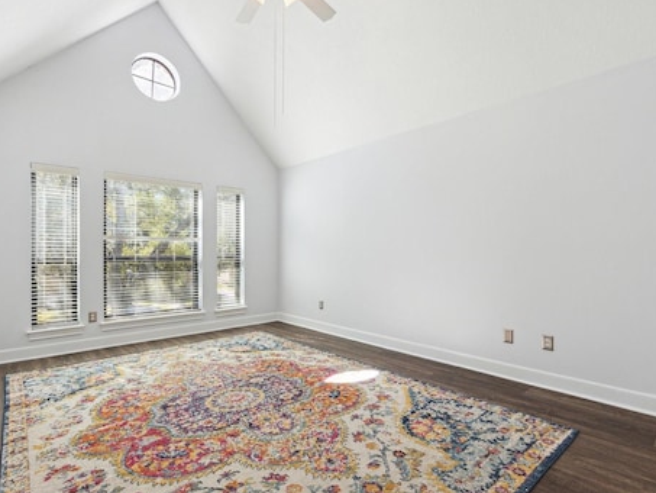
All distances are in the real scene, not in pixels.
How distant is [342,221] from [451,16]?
2.60 m

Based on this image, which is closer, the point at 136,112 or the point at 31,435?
the point at 31,435

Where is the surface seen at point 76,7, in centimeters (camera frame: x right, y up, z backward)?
(-217, 205, -326)

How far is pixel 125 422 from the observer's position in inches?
97.9

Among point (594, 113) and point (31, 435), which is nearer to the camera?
point (31, 435)

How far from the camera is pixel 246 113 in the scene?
5493 mm

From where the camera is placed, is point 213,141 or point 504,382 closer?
point 504,382

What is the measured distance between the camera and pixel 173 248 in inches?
197

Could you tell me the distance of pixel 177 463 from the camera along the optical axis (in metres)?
2.02

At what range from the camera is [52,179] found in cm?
413

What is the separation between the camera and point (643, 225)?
2837mm

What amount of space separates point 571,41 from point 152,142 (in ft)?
14.5

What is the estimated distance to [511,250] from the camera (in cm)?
350

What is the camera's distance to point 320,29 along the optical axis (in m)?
3.87

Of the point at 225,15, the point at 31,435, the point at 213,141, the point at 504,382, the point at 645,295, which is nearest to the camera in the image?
the point at 31,435

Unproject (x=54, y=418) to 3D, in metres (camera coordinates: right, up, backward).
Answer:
(-1.84, -1.15, -2.54)

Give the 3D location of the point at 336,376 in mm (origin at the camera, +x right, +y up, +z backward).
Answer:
(69, -1144, -3433)

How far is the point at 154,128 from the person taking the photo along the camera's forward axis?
15.7 feet

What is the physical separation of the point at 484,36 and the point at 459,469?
3125 millimetres

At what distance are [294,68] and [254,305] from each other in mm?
3325

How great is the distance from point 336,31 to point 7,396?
4223 millimetres

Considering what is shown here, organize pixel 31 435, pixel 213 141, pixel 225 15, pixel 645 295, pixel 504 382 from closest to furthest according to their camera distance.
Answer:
pixel 31 435, pixel 645 295, pixel 504 382, pixel 225 15, pixel 213 141

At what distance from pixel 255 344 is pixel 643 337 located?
356 centimetres
